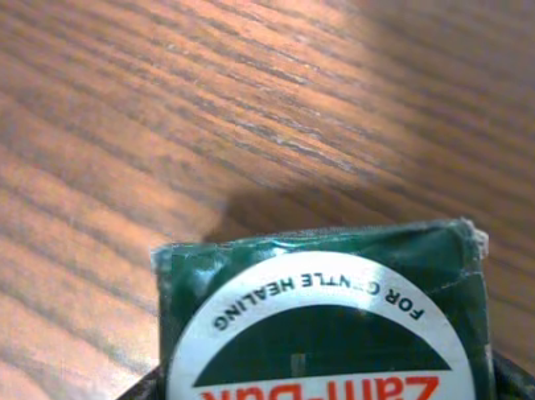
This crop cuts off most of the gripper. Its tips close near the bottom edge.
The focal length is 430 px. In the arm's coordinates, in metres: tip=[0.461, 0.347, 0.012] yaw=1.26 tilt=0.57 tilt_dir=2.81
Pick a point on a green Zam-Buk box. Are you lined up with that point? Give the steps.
Green Zam-Buk box: at (320, 345)
Spot straight below the gripper: (314, 393)
Error right in the image ≈ 0.001 m
Error up in the image ≈ 0.013 m
Image right, in the arm's axes = (cos(yaw), sin(yaw)) = (cos(1.26), sin(1.26)) = (0.306, 0.952)
Image up, in the arm's axes = (-sin(yaw), cos(yaw)) = (-0.952, 0.306)
Move = error right × image right + error up × image up = 0.001 × (0.306, 0.952) + 0.013 × (-0.952, 0.306) = (-0.012, 0.005) m
New position = tip + move = (0.461, 0.347) + (-0.012, 0.005) = (0.449, 0.352) m
Distance to move = √((-0.012)² + 0.005²) = 0.013 m
Lined up (within 0.02 m)? 0.013 < 0.02, so yes
